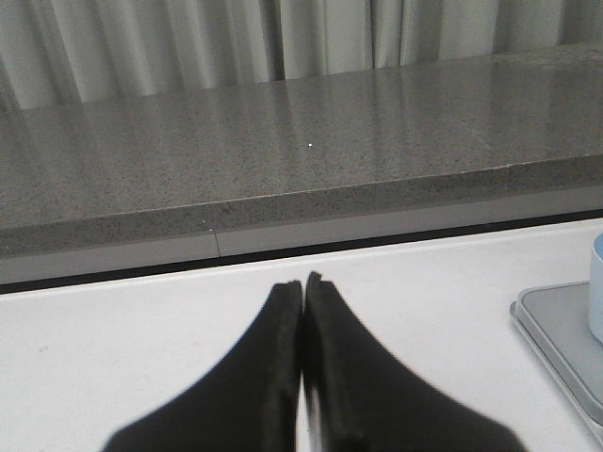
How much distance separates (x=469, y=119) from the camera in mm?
737

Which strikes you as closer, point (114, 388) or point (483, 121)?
point (114, 388)

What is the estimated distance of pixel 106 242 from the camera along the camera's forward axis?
581 mm

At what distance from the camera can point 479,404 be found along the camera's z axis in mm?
392

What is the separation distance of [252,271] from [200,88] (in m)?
0.684

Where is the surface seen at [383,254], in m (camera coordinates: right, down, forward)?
(0.105, 0.064, 0.595)

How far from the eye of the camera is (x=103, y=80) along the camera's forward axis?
1104 millimetres

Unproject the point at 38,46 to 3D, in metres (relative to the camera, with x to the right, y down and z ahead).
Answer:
(-0.604, -0.363, 1.065)

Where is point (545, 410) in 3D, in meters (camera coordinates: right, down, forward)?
(0.198, 0.167, 0.380)

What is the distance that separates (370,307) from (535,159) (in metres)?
0.280

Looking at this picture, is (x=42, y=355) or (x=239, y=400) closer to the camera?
(x=239, y=400)

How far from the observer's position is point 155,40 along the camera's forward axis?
107.2 cm

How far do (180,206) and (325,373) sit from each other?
1.666 feet

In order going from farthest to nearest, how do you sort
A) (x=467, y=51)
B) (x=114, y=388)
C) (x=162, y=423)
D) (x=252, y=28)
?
(x=467, y=51), (x=252, y=28), (x=114, y=388), (x=162, y=423)

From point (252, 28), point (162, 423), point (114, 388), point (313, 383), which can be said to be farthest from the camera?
point (252, 28)

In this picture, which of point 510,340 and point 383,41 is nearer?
point 510,340

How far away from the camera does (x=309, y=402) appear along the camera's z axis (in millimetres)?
101

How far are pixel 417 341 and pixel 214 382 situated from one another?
42.2cm

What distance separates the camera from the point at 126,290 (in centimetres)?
58.2

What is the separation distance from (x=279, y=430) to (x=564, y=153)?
623 mm

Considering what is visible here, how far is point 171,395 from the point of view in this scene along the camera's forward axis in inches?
16.98

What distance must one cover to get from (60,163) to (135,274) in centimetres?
27.0

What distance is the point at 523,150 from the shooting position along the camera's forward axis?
60.6cm
